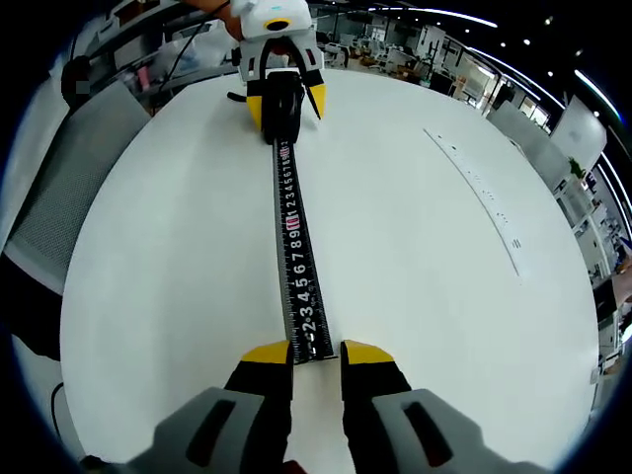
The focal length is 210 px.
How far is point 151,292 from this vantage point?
0.420 ft

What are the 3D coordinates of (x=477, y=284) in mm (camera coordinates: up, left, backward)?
(-40, -155, -161)

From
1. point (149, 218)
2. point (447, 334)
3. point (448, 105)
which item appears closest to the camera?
point (447, 334)

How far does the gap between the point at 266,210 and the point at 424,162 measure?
22.2cm

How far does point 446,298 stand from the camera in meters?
0.152

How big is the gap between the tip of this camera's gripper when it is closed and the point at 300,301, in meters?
0.030

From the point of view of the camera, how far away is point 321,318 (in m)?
0.121

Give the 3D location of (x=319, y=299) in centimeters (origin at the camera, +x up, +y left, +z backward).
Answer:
(-3.5, 0.0, -12.8)

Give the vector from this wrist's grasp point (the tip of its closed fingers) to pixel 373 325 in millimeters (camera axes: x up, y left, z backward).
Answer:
(4, -34, -12)

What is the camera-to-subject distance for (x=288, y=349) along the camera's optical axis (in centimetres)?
9.3

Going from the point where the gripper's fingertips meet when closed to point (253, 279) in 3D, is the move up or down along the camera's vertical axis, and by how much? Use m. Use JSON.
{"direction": "up", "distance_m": 0.036}

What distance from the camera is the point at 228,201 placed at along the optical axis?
18.1 cm

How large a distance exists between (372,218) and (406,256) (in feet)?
0.150

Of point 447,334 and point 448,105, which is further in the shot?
point 448,105

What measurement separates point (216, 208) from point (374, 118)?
291 mm

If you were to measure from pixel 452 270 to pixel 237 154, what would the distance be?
0.263 meters

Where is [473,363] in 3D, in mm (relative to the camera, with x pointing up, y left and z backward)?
(-103, -132, -121)

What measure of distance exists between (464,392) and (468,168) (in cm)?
32.4

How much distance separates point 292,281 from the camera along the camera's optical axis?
13.4 cm

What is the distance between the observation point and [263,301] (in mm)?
139

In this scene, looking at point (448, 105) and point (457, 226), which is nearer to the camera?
point (457, 226)

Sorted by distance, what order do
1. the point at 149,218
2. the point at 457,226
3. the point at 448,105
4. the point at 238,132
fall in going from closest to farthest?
1. the point at 149,218
2. the point at 457,226
3. the point at 238,132
4. the point at 448,105

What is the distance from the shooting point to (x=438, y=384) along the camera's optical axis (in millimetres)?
114

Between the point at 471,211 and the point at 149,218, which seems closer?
the point at 149,218

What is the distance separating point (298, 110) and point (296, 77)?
54mm

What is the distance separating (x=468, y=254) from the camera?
0.178 m

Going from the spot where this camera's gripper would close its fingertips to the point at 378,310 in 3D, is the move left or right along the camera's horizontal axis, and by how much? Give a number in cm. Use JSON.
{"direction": "right", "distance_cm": 3.9}
